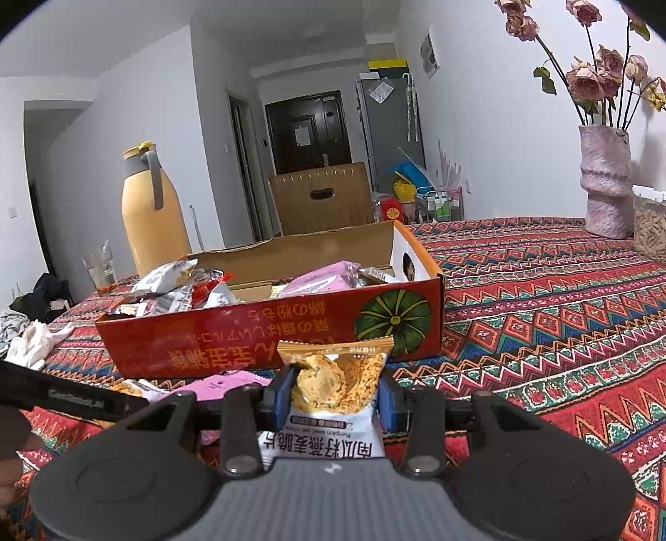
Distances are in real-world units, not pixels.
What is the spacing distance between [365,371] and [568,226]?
0.71 meters

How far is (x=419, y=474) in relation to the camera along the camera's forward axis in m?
0.06

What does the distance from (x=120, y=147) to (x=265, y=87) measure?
2589 mm

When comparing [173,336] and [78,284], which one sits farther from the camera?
[78,284]

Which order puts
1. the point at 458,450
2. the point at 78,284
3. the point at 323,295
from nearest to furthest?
the point at 458,450 < the point at 323,295 < the point at 78,284

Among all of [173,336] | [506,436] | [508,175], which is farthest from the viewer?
[508,175]

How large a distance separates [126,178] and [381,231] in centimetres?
55.5

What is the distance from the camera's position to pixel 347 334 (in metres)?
0.23

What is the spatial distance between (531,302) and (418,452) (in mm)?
304

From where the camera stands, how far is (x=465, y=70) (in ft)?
4.02

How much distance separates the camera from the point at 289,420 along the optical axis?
0.12 m

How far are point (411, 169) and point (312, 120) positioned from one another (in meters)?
2.60

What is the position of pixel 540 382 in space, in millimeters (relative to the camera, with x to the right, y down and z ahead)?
(152, 60, 185)

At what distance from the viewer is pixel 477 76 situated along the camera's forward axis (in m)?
1.13

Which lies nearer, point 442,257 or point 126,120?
point 442,257

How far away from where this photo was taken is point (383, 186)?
289.7 centimetres

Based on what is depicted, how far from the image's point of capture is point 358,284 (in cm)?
25.8

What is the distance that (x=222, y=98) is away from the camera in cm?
271.6

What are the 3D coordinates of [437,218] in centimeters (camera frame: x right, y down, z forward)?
(66.7, -52.8, 187.7)

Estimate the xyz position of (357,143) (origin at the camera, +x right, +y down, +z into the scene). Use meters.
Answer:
(0.356, -2.415, 4.338)

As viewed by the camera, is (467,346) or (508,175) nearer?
(467,346)

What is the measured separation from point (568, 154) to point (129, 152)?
119.6cm

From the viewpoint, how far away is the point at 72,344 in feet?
1.23
